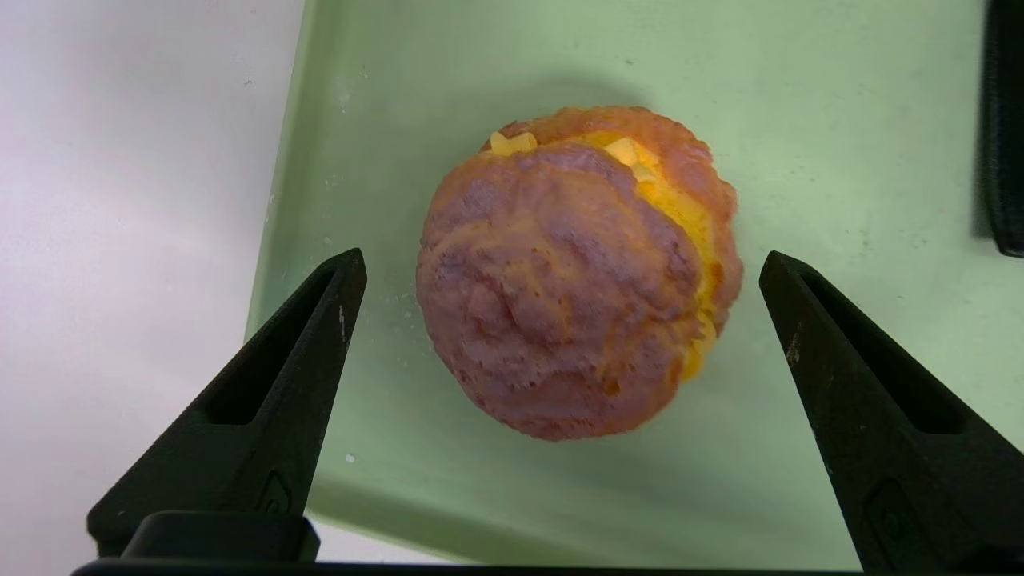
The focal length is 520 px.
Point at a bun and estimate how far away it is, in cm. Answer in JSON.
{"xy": [571, 272], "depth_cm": 9.2}
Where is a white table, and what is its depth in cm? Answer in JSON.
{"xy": [119, 201], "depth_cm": 15.6}
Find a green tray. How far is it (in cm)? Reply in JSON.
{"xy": [840, 119], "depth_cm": 13.7}
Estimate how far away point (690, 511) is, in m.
0.161
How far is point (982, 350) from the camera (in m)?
0.146
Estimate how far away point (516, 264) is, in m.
0.093
